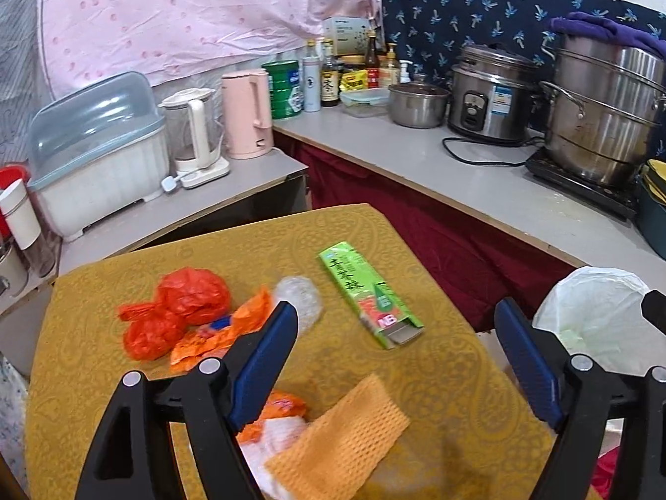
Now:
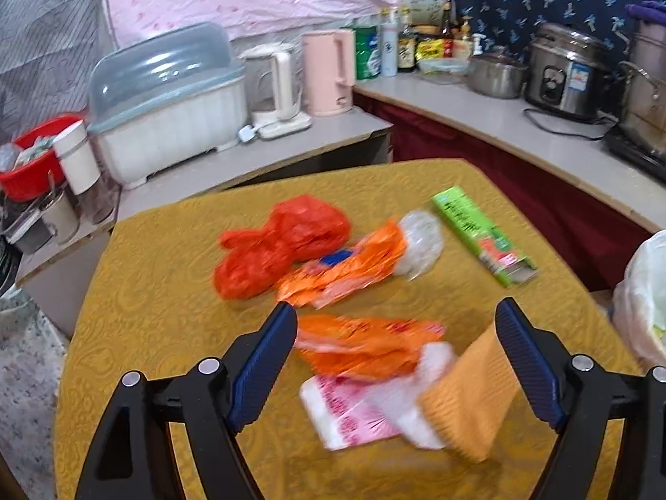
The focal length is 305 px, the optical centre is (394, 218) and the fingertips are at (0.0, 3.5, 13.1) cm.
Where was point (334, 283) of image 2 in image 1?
[213, 351]
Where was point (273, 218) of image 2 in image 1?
[160, 291]
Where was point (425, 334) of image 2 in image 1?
[271, 409]
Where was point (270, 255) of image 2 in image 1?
[163, 323]
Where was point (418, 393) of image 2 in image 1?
[265, 461]
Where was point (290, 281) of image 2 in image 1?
[179, 348]
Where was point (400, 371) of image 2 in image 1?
[250, 440]
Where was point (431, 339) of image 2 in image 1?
[274, 414]
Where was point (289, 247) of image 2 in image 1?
[177, 316]
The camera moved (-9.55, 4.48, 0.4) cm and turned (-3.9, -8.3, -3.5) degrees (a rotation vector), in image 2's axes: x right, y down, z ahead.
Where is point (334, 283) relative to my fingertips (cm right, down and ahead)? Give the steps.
Same point in image 1: (213, 351)
Lens distortion: too large to triangulate
Estimated depth ~ 26.0 cm
Right of the camera ~ -5.3 cm
Down from the camera ~ 5.7 cm
Offset = (right, down, depth) - fingertips = (-5.3, 5.7, 26.0) - (0.0, 3.5, 13.1) = (-5.3, 2.2, 12.9) cm
Between the fingers? no
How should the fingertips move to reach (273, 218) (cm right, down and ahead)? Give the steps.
Same point in image 1: (160, 291)
Lens distortion: too large to triangulate
Estimated depth ~ 27.7 cm
Right of the camera ~ -11.5 cm
Down from the camera ~ 0.0 cm
Offset = (right, down, depth) - fingertips = (-11.5, 0.0, 27.7) - (0.0, 3.5, 13.1) = (-11.5, -3.5, 14.6) cm
Between the fingers? no
